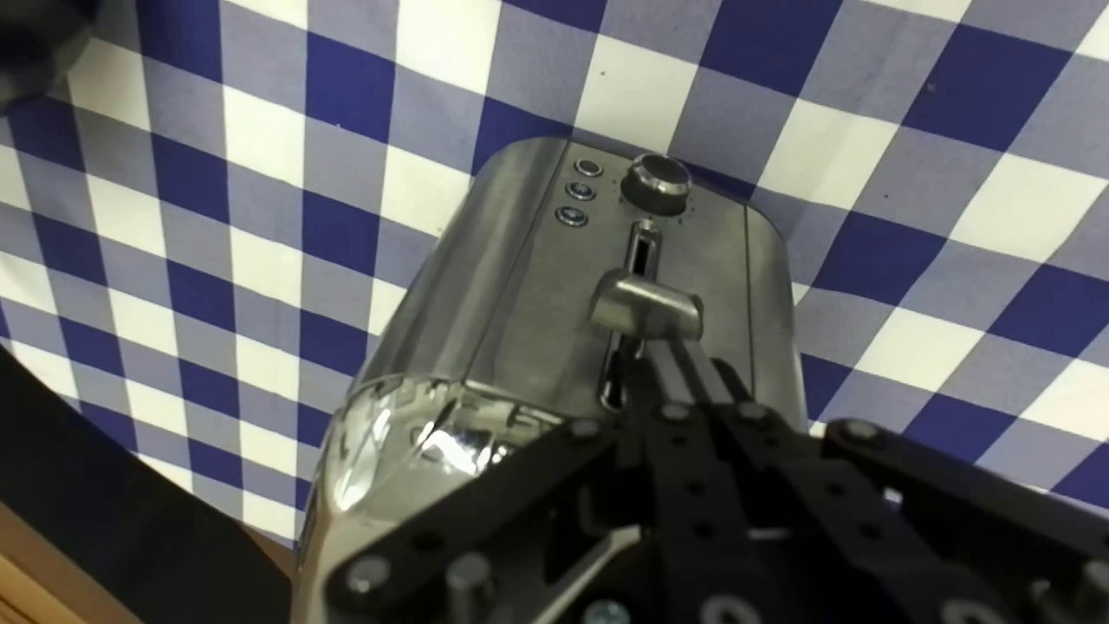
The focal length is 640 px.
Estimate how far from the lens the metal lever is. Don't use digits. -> one hundred seventy-seven millimetres
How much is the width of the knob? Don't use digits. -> twenty-six millimetres
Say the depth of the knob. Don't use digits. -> two hundred forty-seven millimetres
